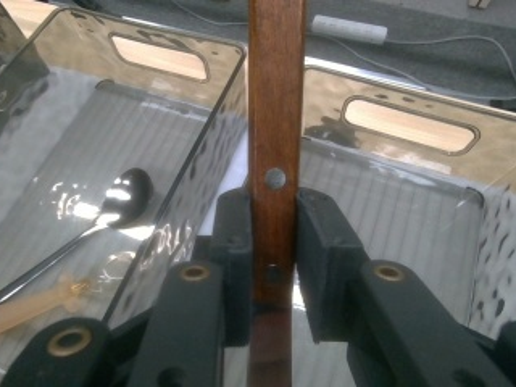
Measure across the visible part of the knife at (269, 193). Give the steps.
Actual size: about 1.1 cm
Endpoints: (250, 193), (295, 193)
Size in pixels = 295 - 250 = 45 px
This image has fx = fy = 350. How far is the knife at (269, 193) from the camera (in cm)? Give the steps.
Depth = focal length * actual size / size in pixels = 350 * 1.1 / 45 = 8.6 cm
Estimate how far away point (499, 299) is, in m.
0.196
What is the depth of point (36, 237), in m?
0.262
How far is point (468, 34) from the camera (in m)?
1.213
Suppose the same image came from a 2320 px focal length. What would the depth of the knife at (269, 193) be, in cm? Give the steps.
Depth = focal length * actual size / size in pixels = 2320 * 1.1 / 45 = 56.7 cm
